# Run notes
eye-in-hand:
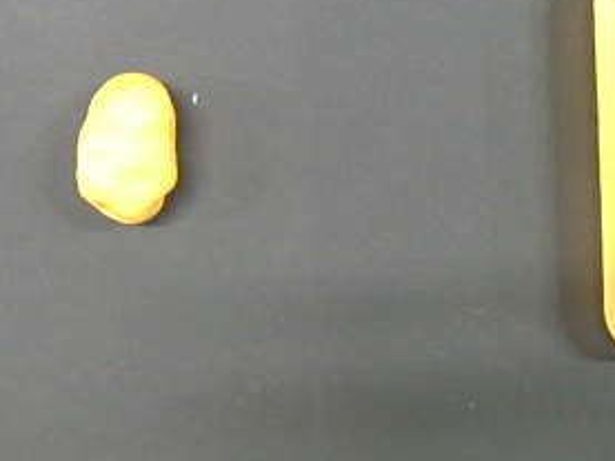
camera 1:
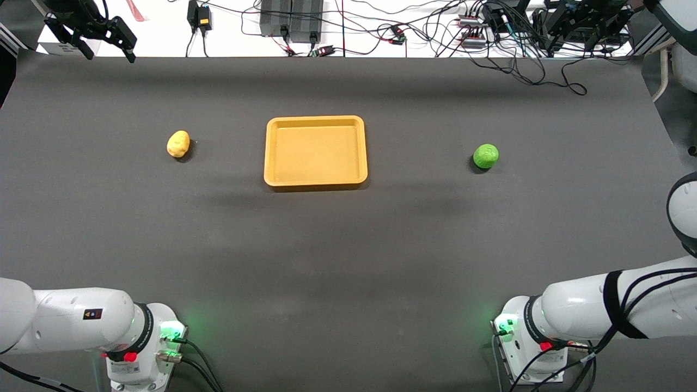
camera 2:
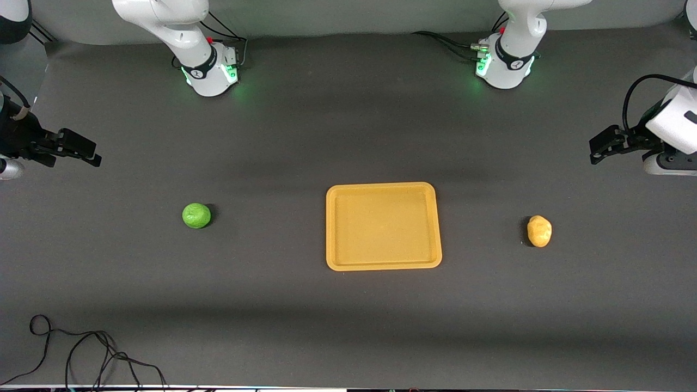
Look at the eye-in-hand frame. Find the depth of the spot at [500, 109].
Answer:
Roughly 58.2 centimetres from the viewpoint.
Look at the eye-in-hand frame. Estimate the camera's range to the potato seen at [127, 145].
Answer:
Approximately 51.5 centimetres.
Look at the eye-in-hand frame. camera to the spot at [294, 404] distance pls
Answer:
The spot at [294, 404] sits about 59.9 centimetres away.
